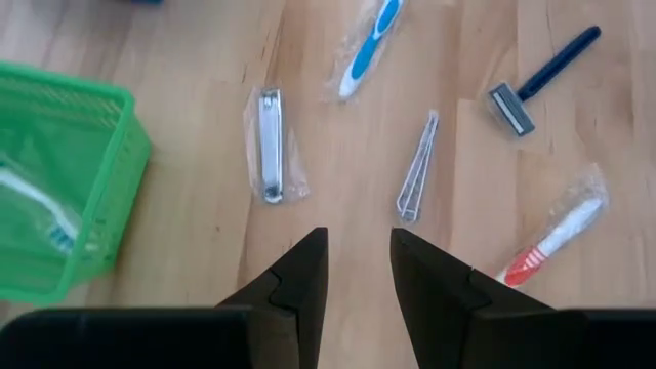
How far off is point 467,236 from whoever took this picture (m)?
roughly 0.227 meters

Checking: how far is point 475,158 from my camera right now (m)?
roughly 0.239 meters

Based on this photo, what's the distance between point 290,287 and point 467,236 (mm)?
roughly 190 millimeters

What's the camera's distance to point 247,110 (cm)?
roughly 23.7 centimeters

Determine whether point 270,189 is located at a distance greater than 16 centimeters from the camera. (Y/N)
Y

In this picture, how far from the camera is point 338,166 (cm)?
roughly 23.2 centimeters

